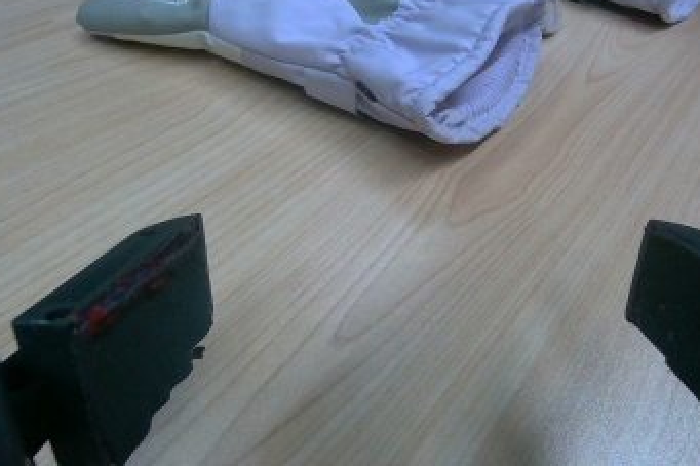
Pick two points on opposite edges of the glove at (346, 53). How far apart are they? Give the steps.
Real size ≈ 24.1 cm
Edges: (90, 32), (531, 69)
Apparent size = √((531 − 90)² + (69 − 32)²) = 443 px
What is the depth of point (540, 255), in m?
0.152
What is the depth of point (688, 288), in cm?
7.4
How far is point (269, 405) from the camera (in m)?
0.117
